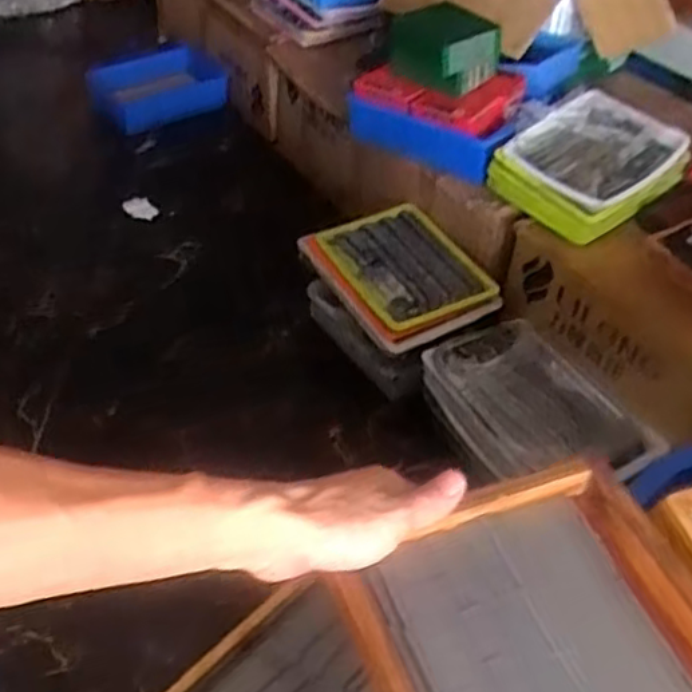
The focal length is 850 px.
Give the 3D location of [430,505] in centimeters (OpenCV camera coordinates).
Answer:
(4.9, 9.3, 50.6)

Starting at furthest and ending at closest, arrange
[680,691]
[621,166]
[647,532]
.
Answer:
[621,166] > [647,532] > [680,691]

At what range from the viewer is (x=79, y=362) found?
4.659ft

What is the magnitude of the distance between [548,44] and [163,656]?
3.717 feet

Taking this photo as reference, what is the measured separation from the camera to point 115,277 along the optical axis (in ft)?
4.78

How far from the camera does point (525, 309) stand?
134.1cm

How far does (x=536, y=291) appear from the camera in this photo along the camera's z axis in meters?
1.33

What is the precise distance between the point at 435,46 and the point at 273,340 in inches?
22.14

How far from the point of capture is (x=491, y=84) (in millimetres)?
1431

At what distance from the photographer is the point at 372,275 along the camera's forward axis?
1.40 meters

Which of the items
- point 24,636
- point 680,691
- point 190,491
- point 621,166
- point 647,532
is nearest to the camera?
point 190,491

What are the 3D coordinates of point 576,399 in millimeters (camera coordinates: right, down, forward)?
(328, 76, 1234)

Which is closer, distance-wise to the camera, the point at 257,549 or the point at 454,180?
the point at 257,549

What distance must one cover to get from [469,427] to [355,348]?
0.943 ft

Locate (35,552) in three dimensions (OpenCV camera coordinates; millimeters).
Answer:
(-141, 93, 381)

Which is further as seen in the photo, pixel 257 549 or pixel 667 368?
pixel 667 368

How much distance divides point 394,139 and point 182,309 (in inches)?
18.45

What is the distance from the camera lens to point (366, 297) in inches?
53.28

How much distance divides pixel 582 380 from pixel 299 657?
64.2 cm

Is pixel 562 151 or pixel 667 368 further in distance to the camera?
pixel 562 151

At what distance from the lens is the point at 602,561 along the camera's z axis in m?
0.52

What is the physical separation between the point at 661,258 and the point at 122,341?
87.0 centimetres

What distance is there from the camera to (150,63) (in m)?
2.06
